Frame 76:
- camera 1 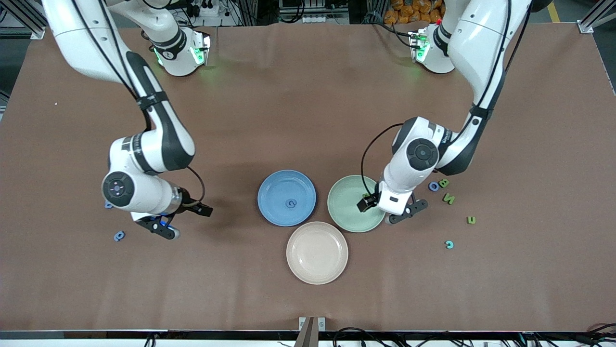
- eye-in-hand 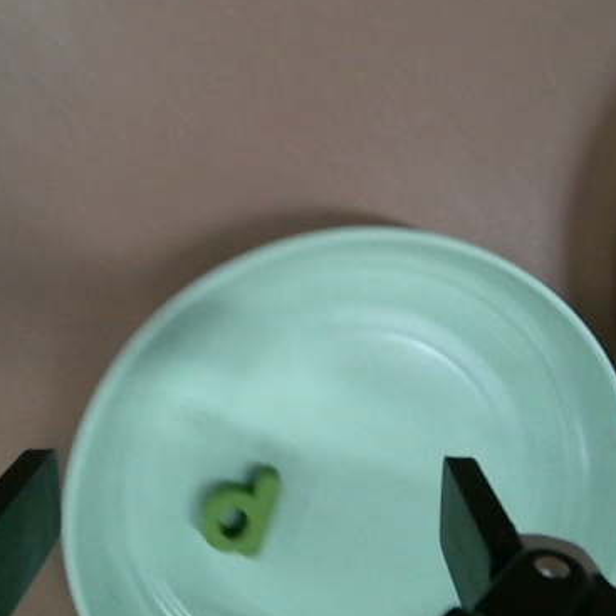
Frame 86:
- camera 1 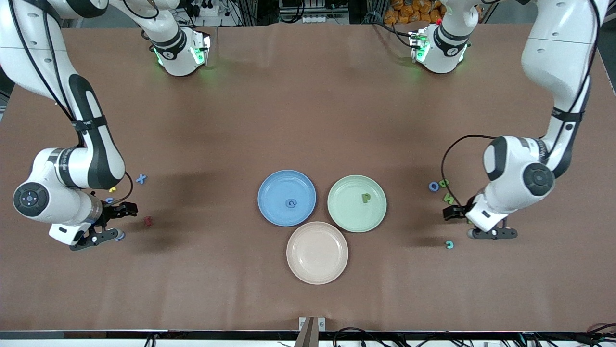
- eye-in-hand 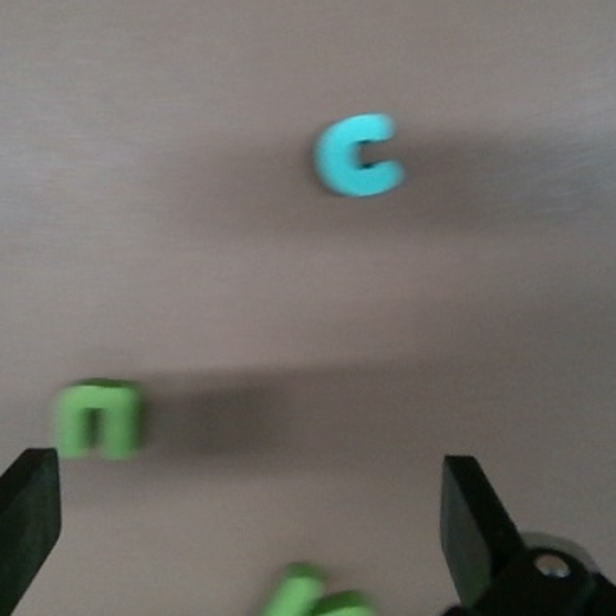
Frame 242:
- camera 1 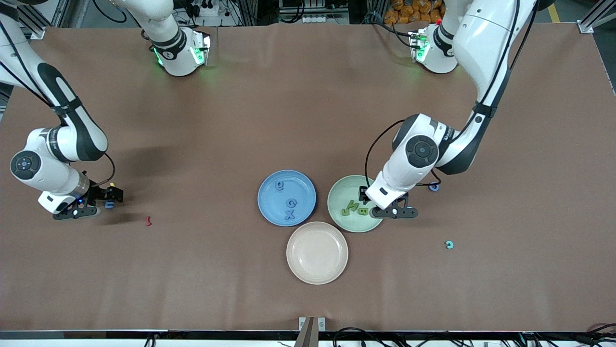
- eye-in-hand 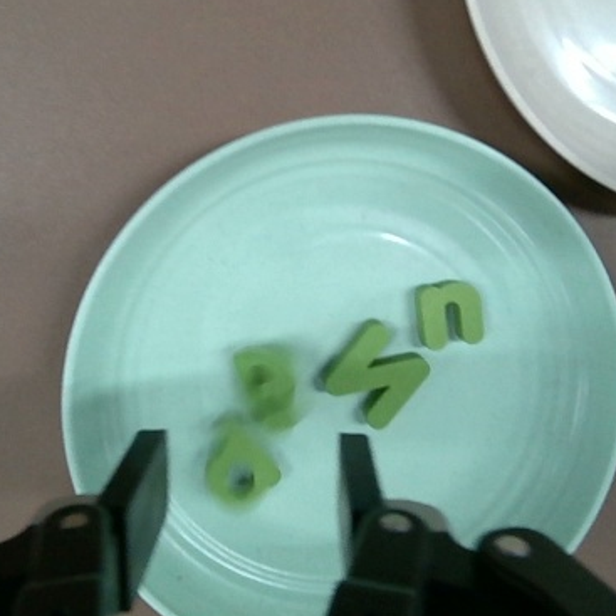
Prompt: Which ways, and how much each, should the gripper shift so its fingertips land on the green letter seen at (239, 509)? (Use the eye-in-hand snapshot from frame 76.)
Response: Left: 0.009 m / down: 0.040 m / forward: 0.066 m.

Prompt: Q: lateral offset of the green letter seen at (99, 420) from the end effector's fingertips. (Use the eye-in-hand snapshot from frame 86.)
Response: Left: 0.053 m.

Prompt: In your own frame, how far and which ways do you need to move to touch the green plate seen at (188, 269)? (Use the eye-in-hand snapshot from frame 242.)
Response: Left: 0.027 m / up: 0.046 m / forward: 0.071 m.

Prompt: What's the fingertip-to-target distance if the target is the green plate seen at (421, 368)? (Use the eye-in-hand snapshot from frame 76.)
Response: 0.094 m.

